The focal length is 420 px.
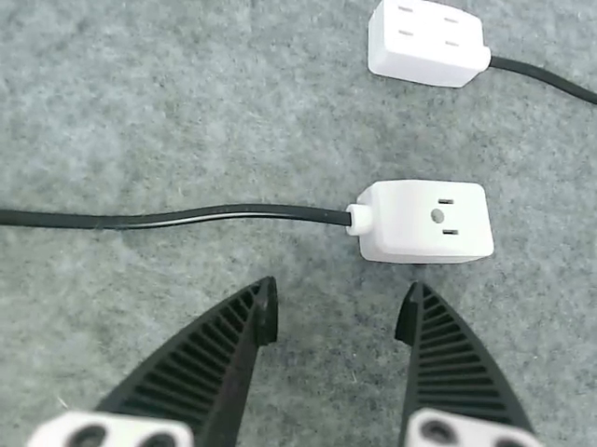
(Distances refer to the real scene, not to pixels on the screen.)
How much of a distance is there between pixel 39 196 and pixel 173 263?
0.051 m

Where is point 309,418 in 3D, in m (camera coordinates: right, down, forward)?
(0.001, 0.069, 0.149)

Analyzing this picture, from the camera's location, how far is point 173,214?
153 mm

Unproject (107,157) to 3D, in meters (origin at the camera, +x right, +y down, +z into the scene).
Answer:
(-0.073, -0.024, 0.155)

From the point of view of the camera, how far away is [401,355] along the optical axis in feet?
0.535

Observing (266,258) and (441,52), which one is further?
(441,52)

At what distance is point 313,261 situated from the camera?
164 mm

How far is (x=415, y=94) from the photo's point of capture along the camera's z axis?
198 mm

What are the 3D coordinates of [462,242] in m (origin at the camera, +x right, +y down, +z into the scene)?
(0.059, 0.007, 0.160)

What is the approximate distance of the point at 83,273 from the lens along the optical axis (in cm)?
14.3

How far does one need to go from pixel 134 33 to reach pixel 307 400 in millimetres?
158

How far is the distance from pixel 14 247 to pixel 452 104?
0.190m

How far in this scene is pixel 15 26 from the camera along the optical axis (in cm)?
15.9

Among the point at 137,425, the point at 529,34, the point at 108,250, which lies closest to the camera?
the point at 137,425

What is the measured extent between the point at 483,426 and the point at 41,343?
131 mm

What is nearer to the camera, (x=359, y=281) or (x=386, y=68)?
(x=359, y=281)

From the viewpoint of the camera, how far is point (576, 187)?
0.208m

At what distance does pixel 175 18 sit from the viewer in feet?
0.583

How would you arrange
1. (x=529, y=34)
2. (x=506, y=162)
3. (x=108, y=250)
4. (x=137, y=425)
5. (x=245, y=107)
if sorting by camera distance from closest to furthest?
(x=137, y=425)
(x=108, y=250)
(x=245, y=107)
(x=506, y=162)
(x=529, y=34)

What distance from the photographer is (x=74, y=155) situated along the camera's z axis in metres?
0.152

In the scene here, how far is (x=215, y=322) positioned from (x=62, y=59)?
124 millimetres

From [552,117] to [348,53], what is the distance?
0.111 metres

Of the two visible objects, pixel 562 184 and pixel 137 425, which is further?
pixel 562 184
